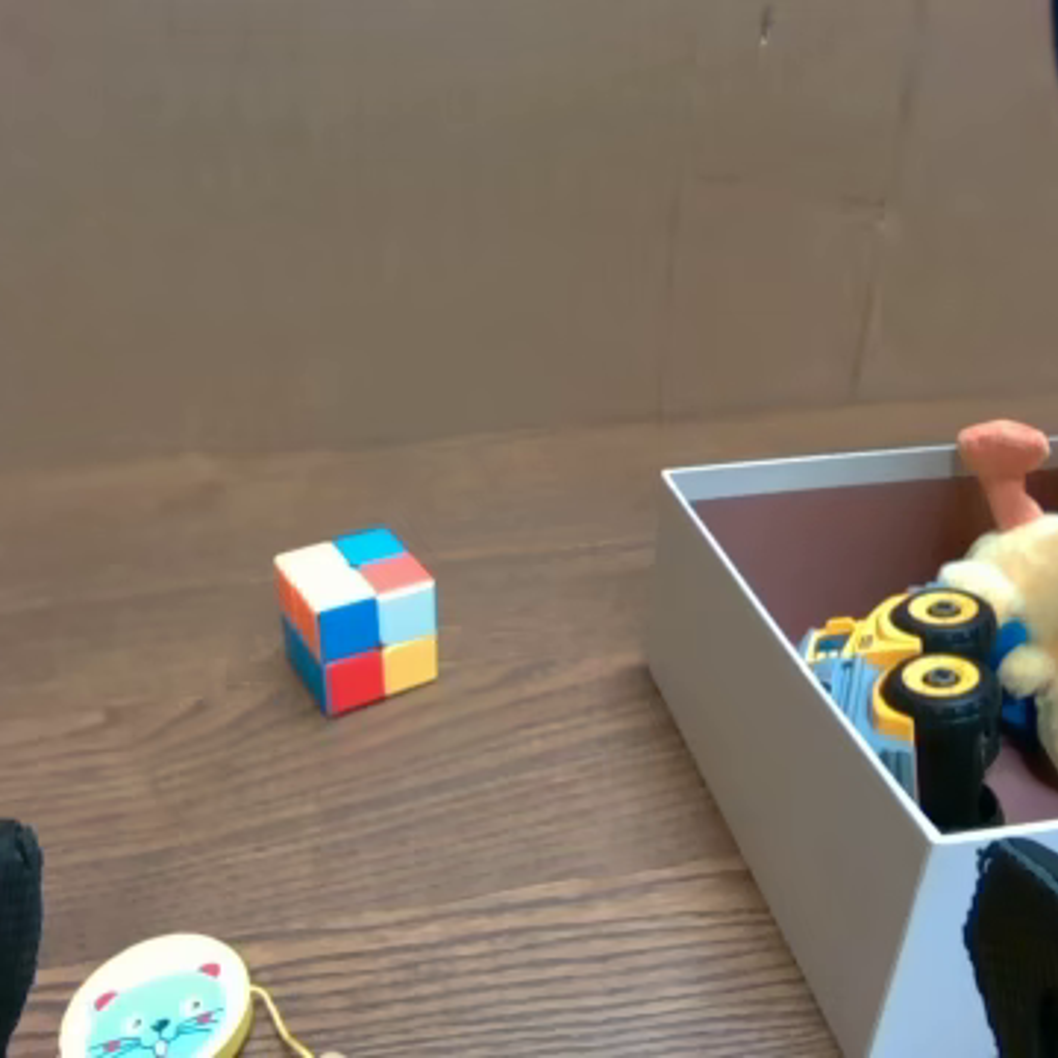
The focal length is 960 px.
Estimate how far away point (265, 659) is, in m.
0.41
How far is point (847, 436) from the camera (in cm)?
62.4
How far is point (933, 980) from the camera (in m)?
0.23
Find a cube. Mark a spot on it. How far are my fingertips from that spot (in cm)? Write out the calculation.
Where the fingertips would meet: pixel (500, 870), depth ≈ 9.5 cm
Cube: pixel (354, 583), depth ≈ 37.2 cm
Ahead = object depth - fingertip depth = 37.2 - 9.5 = 27.7 cm
Right of the fingertips ≈ -6.0 cm
Down from the fingertips ≈ -1.4 cm
Distance = √(ahead² + right² + down²) = √(27.7² + (-6.0)² + (-1.4)²) = 28.4 cm
